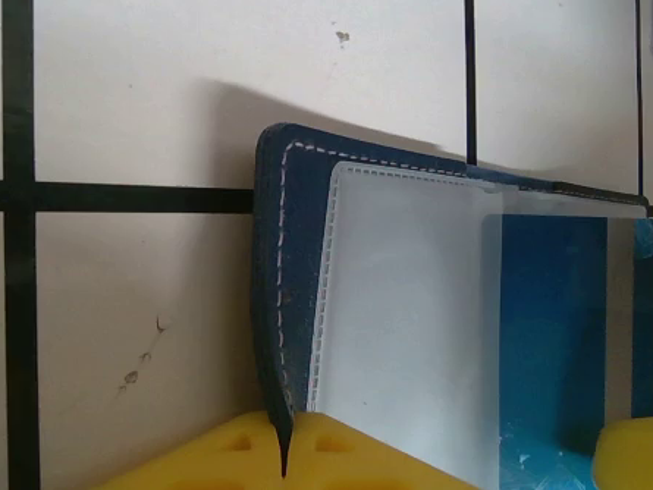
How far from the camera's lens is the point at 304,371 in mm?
93

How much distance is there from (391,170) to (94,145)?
52mm

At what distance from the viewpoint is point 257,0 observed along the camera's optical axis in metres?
0.096

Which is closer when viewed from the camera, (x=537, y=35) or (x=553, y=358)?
(x=553, y=358)

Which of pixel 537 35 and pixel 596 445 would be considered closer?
pixel 596 445

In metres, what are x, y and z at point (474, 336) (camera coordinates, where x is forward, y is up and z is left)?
(0.127, -0.019, -0.031)

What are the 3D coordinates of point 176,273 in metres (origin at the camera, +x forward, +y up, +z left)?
(0.086, -0.004, 0.023)

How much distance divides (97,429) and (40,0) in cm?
5.8

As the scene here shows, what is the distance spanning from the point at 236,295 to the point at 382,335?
0.030 meters

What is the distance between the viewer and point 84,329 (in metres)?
0.077

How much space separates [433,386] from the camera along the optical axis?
11.9 cm

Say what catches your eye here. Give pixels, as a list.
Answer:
- clear pocket (426,346)

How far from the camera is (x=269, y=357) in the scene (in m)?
0.086

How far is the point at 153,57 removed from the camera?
0.273 ft

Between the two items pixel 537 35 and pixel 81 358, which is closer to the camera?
pixel 81 358

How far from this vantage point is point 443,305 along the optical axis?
12.0 centimetres

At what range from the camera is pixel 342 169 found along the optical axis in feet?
0.316
